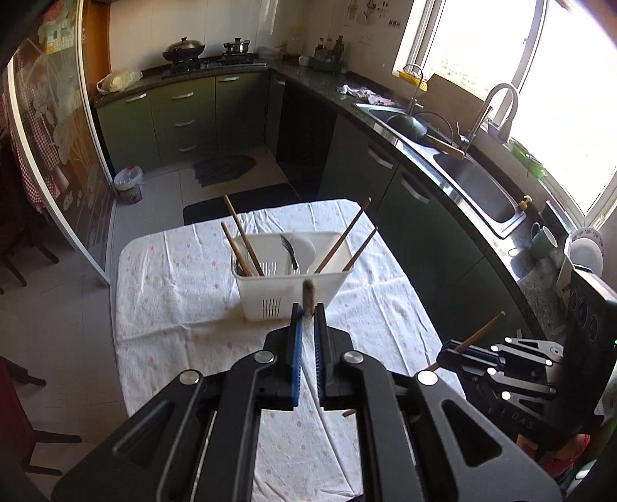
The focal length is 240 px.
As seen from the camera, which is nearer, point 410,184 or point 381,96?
point 410,184

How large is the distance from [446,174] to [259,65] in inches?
59.08

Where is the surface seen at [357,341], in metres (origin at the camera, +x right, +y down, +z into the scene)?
(0.090, 0.155, 0.391)

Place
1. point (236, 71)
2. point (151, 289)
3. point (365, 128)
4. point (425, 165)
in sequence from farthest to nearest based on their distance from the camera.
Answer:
point (236, 71), point (365, 128), point (425, 165), point (151, 289)

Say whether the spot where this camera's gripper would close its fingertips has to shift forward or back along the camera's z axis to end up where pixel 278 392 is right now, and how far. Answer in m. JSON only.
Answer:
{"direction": "back", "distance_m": 0.063}

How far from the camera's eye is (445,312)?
698 mm

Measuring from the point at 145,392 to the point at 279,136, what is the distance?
5.425ft

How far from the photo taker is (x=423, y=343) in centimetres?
40.1

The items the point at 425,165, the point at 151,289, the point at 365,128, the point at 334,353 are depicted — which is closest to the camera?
the point at 334,353

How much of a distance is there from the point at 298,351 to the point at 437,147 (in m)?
0.98

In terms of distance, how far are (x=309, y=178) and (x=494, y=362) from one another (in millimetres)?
1323

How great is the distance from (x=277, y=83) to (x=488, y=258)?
5.142ft

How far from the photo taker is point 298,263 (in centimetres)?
31.5

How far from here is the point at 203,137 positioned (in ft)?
5.10

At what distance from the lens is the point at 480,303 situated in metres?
0.56

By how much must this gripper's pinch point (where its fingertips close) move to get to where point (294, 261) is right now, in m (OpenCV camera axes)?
(-0.015, -0.024, 0.172)

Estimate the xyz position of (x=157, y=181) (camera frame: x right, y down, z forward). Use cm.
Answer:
(-119.4, -57.4, 156.9)

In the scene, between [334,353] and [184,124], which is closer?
[334,353]

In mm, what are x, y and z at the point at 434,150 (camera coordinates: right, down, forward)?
(490, -395, 755)

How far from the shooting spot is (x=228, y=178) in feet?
5.49

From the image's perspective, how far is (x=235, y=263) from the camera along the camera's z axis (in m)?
0.26

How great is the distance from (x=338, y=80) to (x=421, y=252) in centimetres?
119.6

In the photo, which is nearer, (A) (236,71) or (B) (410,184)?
(B) (410,184)

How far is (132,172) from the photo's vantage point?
1.34 m

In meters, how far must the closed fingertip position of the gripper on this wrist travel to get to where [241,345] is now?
0.27

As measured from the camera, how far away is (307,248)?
0.32 metres

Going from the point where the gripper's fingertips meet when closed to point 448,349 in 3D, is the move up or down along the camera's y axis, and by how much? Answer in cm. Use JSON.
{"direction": "down", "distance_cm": 4.3}
